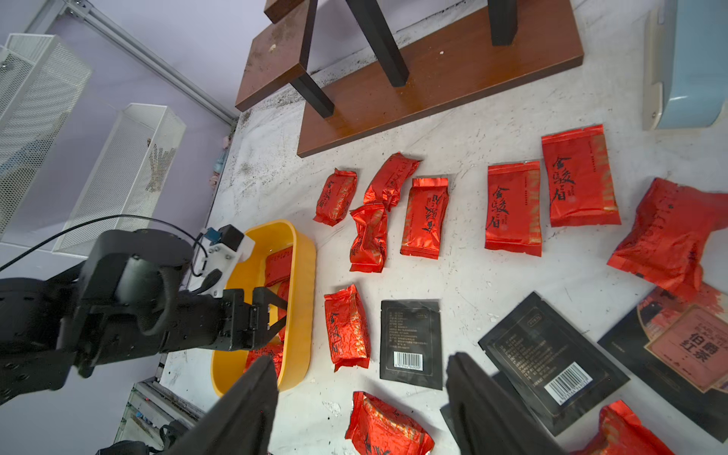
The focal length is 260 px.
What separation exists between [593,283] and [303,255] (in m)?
0.354

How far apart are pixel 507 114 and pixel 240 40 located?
591 millimetres

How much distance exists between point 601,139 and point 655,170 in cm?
5.2

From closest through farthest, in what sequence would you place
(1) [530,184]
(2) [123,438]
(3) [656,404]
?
(3) [656,404] → (1) [530,184] → (2) [123,438]

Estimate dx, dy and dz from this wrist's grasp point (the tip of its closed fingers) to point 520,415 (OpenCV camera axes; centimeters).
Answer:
(4.1, -0.4, -3.0)

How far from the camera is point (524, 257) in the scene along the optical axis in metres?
0.284

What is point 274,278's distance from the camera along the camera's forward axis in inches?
18.18

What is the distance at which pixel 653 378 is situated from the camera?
0.208 meters

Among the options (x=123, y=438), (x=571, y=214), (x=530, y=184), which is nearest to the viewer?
(x=571, y=214)

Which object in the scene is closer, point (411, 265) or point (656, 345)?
point (656, 345)

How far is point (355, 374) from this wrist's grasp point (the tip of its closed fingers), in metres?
0.285

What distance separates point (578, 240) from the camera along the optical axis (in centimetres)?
26.4

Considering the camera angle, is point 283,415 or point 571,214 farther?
point 283,415

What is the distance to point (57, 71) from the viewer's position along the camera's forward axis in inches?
16.90

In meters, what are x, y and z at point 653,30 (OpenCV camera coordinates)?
(0.320, -0.193, 0.276)

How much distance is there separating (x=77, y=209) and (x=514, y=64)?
82.7 cm

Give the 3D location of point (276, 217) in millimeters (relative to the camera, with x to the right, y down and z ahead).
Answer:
(-173, -9, 535)

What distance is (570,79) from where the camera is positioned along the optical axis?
1.036 feet

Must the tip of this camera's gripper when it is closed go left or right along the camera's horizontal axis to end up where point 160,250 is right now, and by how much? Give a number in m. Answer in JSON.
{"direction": "left", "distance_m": 0.180}

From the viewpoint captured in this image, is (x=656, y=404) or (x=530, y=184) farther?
(x=530, y=184)

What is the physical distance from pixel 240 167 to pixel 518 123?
63.2cm

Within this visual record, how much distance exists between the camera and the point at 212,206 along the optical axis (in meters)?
0.737

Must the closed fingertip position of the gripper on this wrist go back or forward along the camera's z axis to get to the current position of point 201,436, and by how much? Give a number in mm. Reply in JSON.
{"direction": "back", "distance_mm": 36}

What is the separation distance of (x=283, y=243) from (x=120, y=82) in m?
0.571

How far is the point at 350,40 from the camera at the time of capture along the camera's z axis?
54.5cm

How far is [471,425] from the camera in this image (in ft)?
0.266

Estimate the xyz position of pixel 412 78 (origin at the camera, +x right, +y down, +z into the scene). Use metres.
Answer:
(0.090, -0.228, 0.433)
